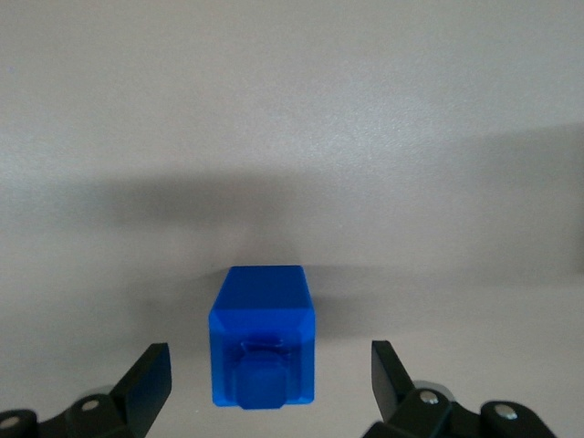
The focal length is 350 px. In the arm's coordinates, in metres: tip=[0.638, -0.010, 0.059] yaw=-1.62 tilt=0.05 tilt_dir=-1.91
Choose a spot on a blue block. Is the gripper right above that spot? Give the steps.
Blue block: pixel (262, 321)
Going straight down, the gripper lands at: (274, 340)
Offset right in the picture ≈ -0.005 m
Offset up in the picture ≈ 0.011 m
Picture right, in the arm's axes = (cos(yaw), sin(yaw)) = (cos(-1.62), sin(-1.62)) = (-0.049, -0.999)
Picture up, in the arm's axes = (-sin(yaw), cos(yaw)) = (0.999, -0.049)
Move = offset right · picture right + offset up · picture up = -0.005 · (-0.049, -0.999) + 0.011 · (0.999, -0.049) = (0.011, 0.004) m
Target = tip + move = (0.638, -0.010) + (0.011, 0.004) = (0.649, -0.006) m
Distance to move = √(0.011² + 0.004²) = 0.012 m
Lined up (within 0.02 m)? 0.012 < 0.02, so yes
